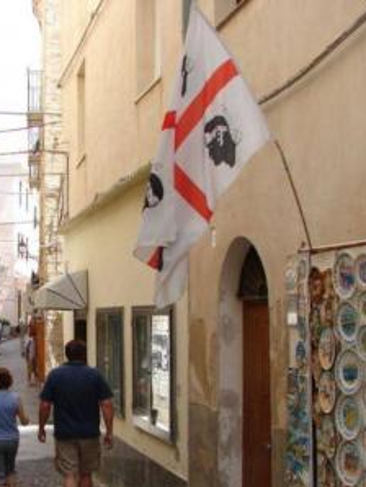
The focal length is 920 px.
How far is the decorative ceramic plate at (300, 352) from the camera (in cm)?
580.5
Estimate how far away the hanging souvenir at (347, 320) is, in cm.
512.9
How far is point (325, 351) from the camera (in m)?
5.402
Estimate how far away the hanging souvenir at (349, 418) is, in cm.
516.8
